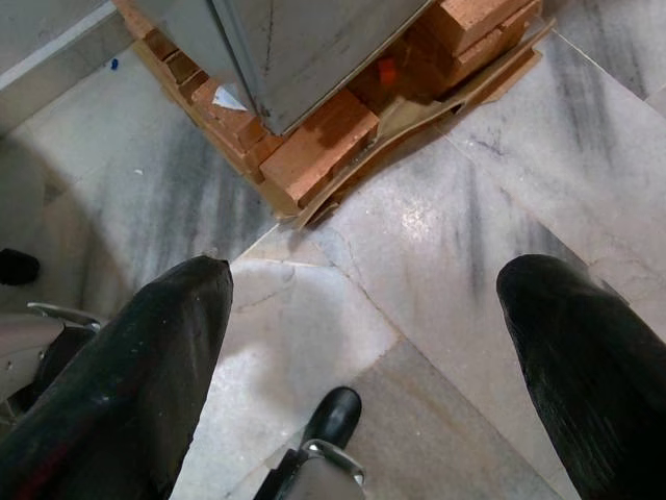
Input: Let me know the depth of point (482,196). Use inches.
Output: 29.5 in.
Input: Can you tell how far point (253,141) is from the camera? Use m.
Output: 0.624 m.
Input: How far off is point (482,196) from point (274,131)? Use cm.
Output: 40.6 cm.
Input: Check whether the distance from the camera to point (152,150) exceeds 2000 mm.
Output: No.
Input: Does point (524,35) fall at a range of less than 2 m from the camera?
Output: Yes.
